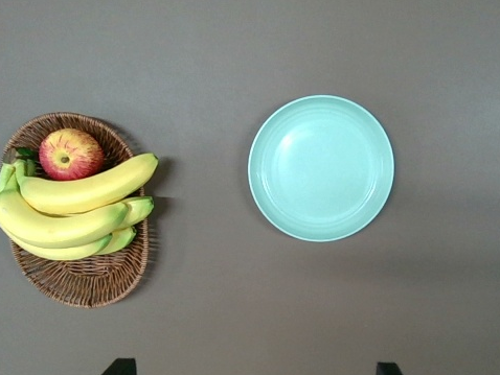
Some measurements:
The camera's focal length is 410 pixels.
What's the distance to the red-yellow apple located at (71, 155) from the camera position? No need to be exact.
The camera is 52 cm from the red-yellow apple located at (71, 155).
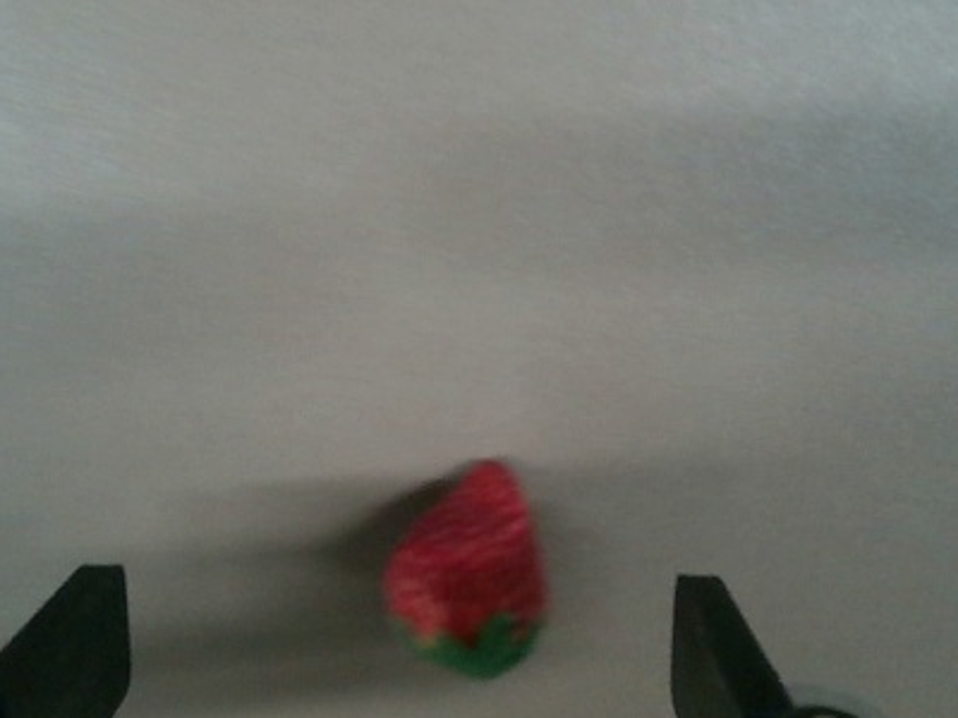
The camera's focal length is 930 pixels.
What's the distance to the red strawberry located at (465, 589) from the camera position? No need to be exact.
The camera is 17 cm from the red strawberry located at (465, 589).
